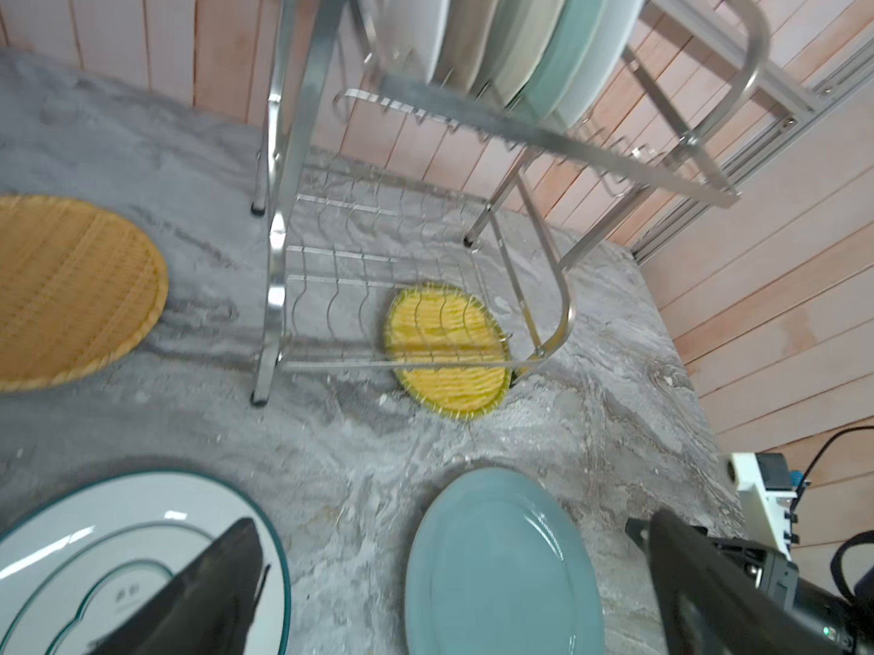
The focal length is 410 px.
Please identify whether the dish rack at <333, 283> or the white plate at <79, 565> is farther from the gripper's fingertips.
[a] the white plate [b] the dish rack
[b]
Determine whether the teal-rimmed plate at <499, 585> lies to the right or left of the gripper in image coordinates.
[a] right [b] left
[a]
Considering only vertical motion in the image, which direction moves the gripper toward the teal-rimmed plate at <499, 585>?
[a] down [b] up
[a]
